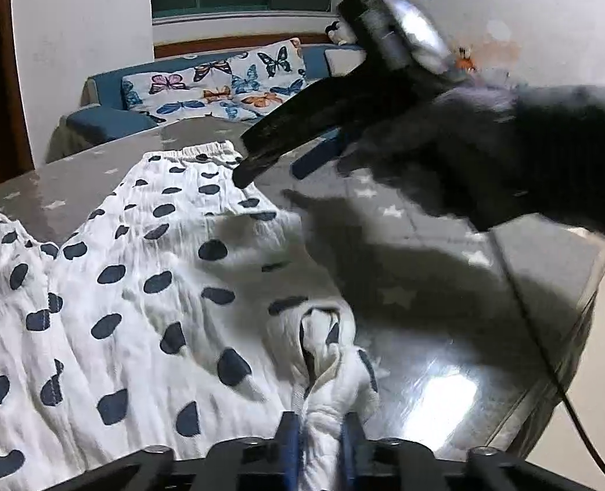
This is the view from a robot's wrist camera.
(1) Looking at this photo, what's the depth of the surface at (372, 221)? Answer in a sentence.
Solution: It's roughly 0.346 meters from the lens.
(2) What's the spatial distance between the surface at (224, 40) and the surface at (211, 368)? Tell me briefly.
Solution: Best guess: 2.973 meters.
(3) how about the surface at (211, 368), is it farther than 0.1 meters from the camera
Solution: Yes.
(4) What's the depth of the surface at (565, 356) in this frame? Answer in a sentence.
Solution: The camera is 0.213 meters from the surface at (565, 356).
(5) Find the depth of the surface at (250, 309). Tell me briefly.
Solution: 0.227 meters or so.
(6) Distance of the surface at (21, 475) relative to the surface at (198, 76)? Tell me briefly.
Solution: Just about 2.257 meters.
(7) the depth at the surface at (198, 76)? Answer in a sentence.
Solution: The camera is 2.117 meters from the surface at (198, 76).
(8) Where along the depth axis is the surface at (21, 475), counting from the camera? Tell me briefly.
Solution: Somewhere near 0.136 meters.
